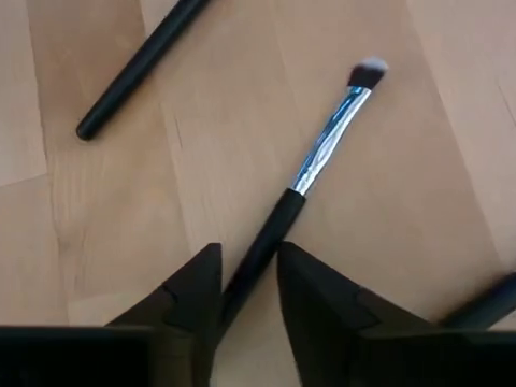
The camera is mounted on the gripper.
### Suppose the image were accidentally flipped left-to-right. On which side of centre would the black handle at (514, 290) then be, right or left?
left

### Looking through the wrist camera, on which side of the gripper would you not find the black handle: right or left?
left

